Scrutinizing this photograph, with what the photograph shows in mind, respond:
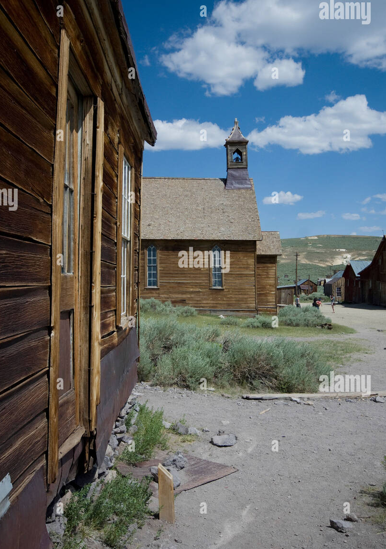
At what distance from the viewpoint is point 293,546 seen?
335cm

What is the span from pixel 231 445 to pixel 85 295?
3.19 metres

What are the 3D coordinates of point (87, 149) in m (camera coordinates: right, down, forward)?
(-0.87, -1.04, 3.64)

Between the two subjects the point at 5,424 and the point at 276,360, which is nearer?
the point at 5,424

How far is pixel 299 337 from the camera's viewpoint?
52.8 ft

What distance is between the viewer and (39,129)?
239 centimetres

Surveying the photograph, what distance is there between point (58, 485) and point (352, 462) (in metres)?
3.57

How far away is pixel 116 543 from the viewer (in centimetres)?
312

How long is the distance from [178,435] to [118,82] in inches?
175

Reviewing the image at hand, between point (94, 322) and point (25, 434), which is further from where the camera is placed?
point (94, 322)

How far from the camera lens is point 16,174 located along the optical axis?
82.0 inches

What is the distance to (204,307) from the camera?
23322 millimetres

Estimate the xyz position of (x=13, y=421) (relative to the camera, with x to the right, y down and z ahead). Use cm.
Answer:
(-85, 69, 204)

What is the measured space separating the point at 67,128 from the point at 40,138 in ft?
3.56

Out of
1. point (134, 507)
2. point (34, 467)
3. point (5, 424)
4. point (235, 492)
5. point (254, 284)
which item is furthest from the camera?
point (254, 284)

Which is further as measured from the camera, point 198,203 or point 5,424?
point 198,203

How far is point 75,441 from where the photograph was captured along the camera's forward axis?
3.17 m

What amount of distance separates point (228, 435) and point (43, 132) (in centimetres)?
464

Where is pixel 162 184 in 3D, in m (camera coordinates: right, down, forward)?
(-1.82, -5.41, 26.22)

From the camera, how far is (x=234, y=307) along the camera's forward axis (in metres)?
23.1

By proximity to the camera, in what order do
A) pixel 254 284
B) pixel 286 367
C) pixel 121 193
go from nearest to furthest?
pixel 121 193 → pixel 286 367 → pixel 254 284

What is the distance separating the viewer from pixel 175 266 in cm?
2365

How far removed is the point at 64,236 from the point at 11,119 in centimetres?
129
